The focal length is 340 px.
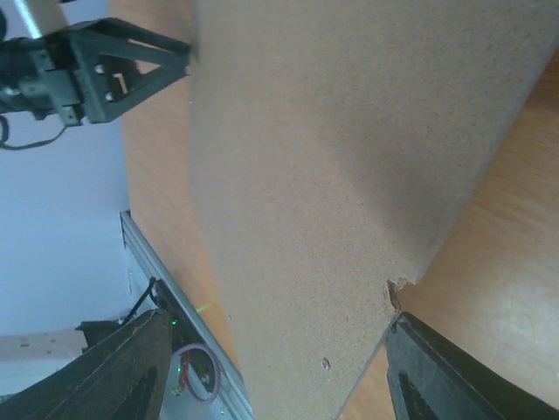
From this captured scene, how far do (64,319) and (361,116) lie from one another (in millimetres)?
851

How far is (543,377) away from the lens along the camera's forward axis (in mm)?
141

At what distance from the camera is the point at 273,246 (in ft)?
0.823

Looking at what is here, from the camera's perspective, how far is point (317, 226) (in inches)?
7.99

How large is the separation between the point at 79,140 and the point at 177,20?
37.8 centimetres

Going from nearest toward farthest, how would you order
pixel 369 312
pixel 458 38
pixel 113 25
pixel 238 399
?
pixel 458 38 < pixel 369 312 < pixel 113 25 < pixel 238 399

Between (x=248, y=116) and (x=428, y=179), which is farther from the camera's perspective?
(x=248, y=116)

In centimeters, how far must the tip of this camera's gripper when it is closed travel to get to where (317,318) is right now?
12.3

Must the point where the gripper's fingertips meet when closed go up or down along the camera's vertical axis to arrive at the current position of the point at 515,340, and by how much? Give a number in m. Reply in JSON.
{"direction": "down", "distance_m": 0.023}

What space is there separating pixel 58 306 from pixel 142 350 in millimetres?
823

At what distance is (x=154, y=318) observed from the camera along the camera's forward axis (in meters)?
0.085

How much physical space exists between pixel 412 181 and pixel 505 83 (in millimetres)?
48

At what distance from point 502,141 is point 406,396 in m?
0.104

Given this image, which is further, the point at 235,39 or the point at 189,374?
the point at 189,374

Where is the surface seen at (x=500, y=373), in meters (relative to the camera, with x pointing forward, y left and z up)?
(0.155, -0.102, -0.076)

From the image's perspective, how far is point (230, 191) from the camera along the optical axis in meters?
0.304

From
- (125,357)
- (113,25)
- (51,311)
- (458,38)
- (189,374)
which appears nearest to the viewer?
(125,357)

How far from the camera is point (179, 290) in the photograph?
524 millimetres

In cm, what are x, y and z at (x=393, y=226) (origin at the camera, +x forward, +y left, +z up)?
(15.8, -5.4, -0.9)

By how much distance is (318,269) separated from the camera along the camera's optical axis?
206 mm

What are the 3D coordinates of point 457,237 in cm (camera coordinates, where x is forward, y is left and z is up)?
(15.6, -8.2, -1.4)

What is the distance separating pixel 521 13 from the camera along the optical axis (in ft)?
0.354

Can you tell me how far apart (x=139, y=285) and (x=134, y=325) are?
707 millimetres

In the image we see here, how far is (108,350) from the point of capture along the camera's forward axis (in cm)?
6.7

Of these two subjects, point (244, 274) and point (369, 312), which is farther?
point (244, 274)

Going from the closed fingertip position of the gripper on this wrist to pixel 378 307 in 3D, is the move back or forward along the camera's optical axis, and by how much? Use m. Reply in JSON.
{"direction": "forward", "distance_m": 0.071}

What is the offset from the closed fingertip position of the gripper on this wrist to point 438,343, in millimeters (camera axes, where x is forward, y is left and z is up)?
(-24, -33, 6)
